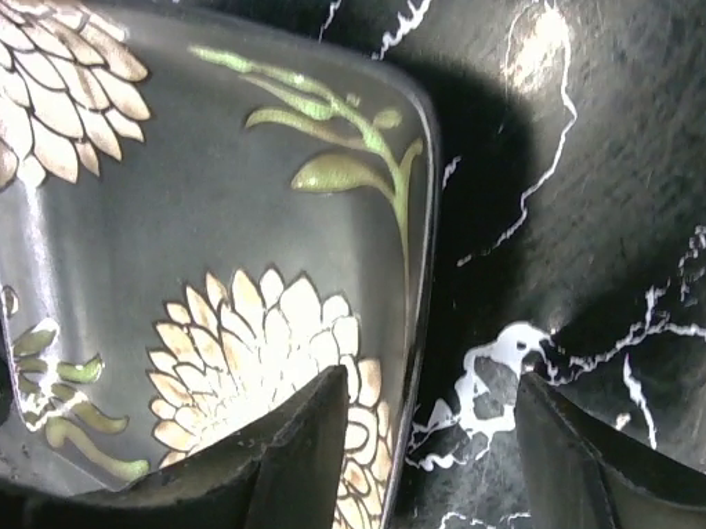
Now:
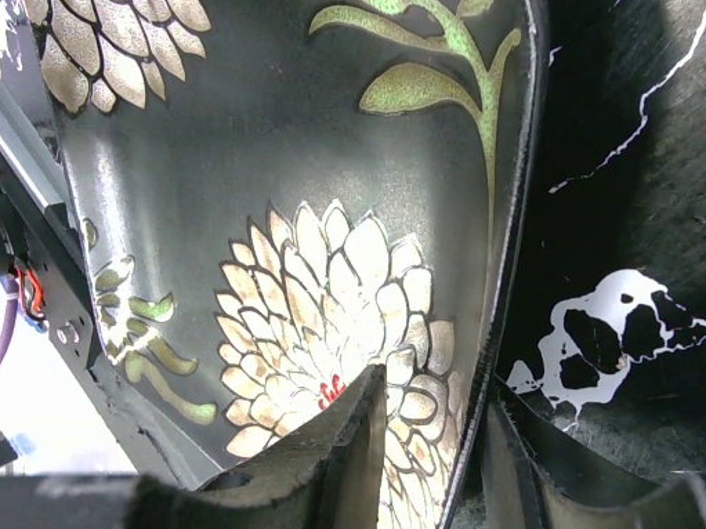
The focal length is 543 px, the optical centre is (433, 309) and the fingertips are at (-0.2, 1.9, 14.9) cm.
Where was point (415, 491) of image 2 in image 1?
[351, 512]
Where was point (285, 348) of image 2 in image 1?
[221, 398]
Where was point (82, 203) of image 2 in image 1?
[2, 272]
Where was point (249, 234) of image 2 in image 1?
[184, 295]
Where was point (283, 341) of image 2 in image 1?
[220, 392]
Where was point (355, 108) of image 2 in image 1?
[287, 187]
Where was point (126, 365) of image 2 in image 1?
[47, 431]
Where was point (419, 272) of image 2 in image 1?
[347, 321]
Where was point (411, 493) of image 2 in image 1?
[348, 516]
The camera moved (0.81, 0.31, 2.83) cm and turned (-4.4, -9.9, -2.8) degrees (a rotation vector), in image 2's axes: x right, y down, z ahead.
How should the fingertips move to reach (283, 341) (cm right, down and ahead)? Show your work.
Match in image 1: (220, 392)
Lens distortion: small
Without the rotation = (220, 392) rotated by (4.4, 9.9, 2.8) degrees = (321, 339)
Shift in x = 321 - 283 = 38 px
Pixels from centre = 321 - 433 = -112 px
Depth = (focal length * move right - pixels from centre * move ahead) / shift = (543 * 0.81 - (-112) * 2.83) / 38 = (439.83 - (-316.96)) / 38 = 756.79 / 38 = 19.9 cm
Right of the camera = (x - centre x) * depth / focal length = (283 - 433) * 19.9 / 543 = -5.5 cm
Down from the camera = (y - centre y) * depth / focal length = (341 - 309) * 19.9 / 543 = 1.2 cm
From the fingertips = (right, down, depth) - fingertips = (-5.5, 1.2, 19.9) - (-0.2, 1.9, 14.9) = (-5.3, -0.7, 5.0) cm
Between the fingers? no
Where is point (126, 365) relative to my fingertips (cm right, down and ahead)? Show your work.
Match in image 1: (47, 431)
Lens distortion: small
Without the rotation = (47, 431) rotated by (4.4, 9.9, 2.8) degrees = (174, 363)
Shift in x = 174 - 126 = 48 px
Pixels from centre = 174 - 433 = -259 px
Depth = (focal length * move right - pixels from centre * move ahead) / shift = (543 * 0.81 - (-259) * 2.83) / 48 = (439.83 - (-732.97)) / 48 = 1172.8 / 48 = 24.4 cm
Right of the camera ~ -14.0 cm
Down from the camera ~ 2.5 cm
From the fingertips = (right, down, depth) - fingertips = (-14.0, 2.5, 24.4) - (-0.2, 1.9, 14.9) = (-13.8, 0.6, 9.5) cm
Between the fingers? no
